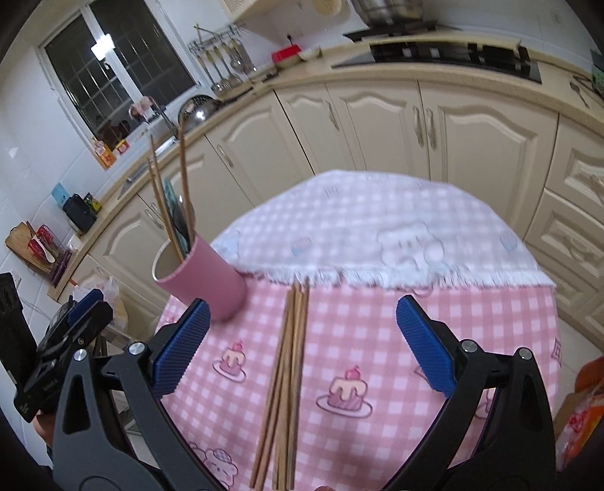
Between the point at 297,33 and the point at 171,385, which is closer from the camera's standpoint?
the point at 171,385

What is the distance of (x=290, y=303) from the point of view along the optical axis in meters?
0.266

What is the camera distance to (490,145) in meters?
0.440

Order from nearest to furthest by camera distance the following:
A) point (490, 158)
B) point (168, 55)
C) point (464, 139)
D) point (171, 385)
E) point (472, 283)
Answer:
point (171, 385) < point (472, 283) < point (490, 158) < point (464, 139) < point (168, 55)

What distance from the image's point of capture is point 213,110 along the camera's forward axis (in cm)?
103.2

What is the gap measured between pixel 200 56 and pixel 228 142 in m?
0.835

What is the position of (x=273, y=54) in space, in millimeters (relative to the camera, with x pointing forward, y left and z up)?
(1341, 230, 1311)

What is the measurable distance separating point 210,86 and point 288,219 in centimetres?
152.3

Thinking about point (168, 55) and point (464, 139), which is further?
point (168, 55)

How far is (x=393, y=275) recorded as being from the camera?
0.237m

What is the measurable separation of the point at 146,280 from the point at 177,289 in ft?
3.658

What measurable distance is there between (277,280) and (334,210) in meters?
0.132

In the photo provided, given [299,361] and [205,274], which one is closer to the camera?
[299,361]

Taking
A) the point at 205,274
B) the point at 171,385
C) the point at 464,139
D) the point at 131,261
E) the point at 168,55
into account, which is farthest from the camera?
the point at 168,55

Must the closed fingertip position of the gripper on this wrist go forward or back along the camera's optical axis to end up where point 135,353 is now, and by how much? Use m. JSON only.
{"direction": "back", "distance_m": 0.070}

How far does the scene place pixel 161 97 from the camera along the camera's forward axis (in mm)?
1202

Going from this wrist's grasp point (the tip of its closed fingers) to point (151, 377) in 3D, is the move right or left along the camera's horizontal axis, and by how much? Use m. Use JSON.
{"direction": "left", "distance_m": 0.053}

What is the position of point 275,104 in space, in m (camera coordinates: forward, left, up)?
(1.104, 0.154, 0.682)

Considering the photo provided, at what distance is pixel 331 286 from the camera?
0.266m

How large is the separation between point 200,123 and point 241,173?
356 millimetres

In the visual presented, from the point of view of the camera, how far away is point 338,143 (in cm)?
102.5

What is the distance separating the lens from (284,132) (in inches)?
47.74

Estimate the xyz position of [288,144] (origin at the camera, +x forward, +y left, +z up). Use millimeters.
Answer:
(1266, 87, 503)

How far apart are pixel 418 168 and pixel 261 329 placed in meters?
0.753

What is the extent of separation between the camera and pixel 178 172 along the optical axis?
965 millimetres

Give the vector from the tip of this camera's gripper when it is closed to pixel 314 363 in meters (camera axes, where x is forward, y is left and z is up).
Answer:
(0.083, -0.009, -0.098)

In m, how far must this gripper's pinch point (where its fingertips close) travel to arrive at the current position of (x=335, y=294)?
0.138
